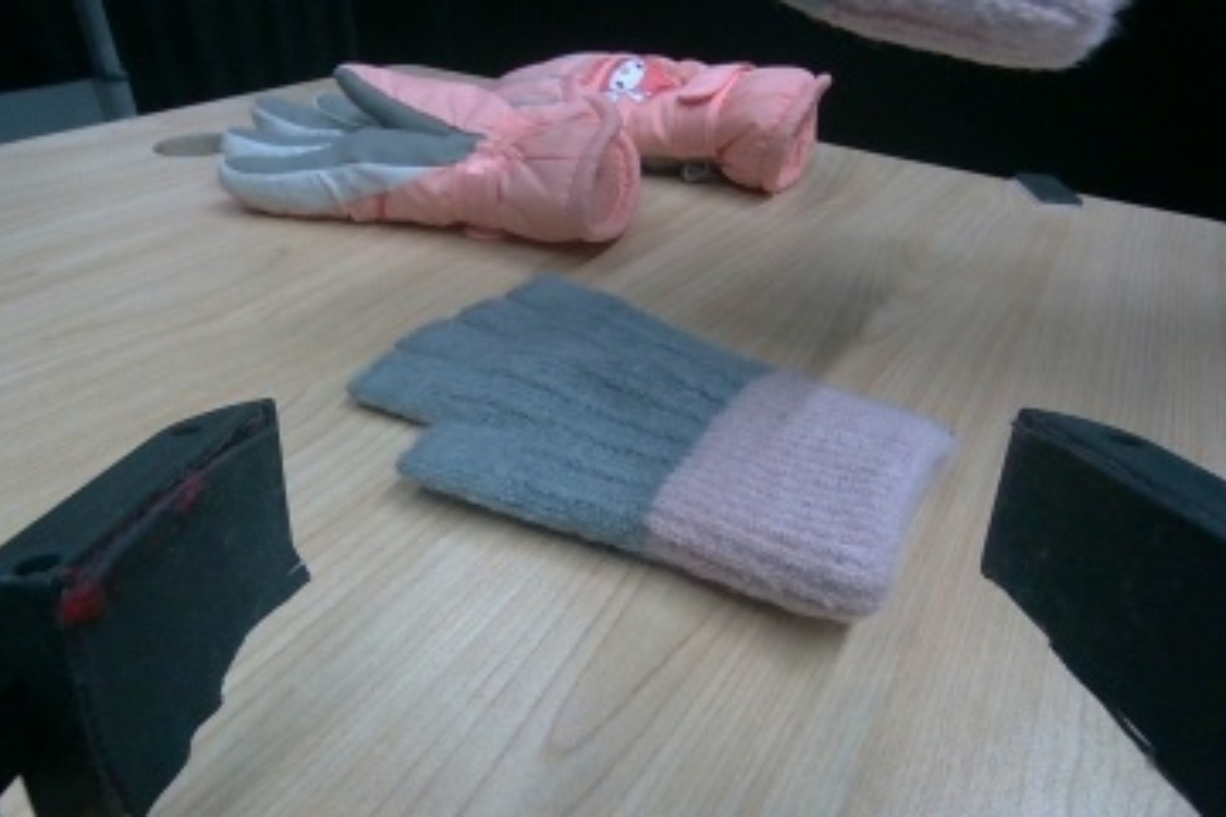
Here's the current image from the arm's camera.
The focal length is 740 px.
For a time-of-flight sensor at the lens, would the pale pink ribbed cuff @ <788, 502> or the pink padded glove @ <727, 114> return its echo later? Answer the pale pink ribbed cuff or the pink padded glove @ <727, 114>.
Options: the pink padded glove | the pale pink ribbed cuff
the pink padded glove
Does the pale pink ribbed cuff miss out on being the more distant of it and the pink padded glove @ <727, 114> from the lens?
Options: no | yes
yes
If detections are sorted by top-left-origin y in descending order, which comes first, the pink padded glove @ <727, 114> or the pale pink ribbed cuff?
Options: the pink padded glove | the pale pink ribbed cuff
the pale pink ribbed cuff
